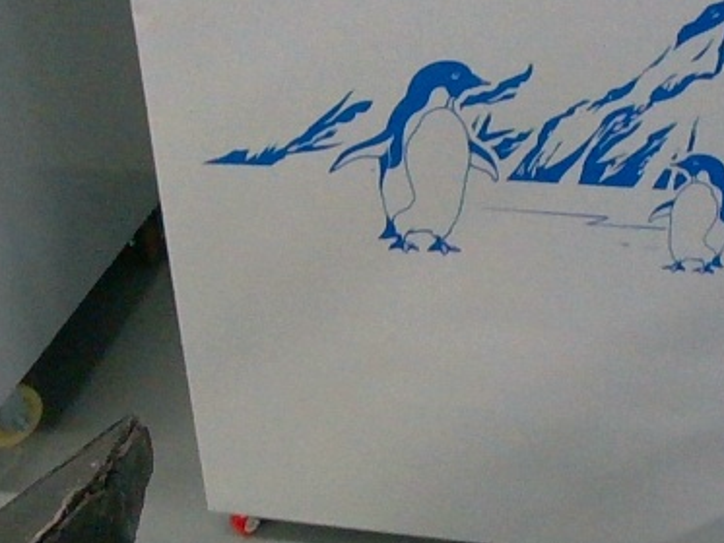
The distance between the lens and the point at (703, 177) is 43.3 cm.
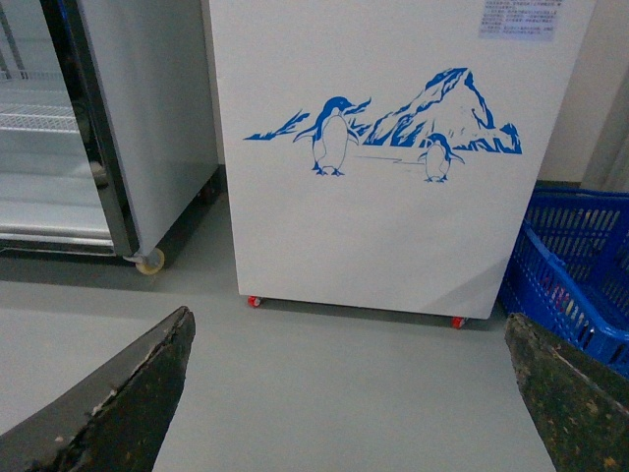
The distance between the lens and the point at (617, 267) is 87.4 cm.
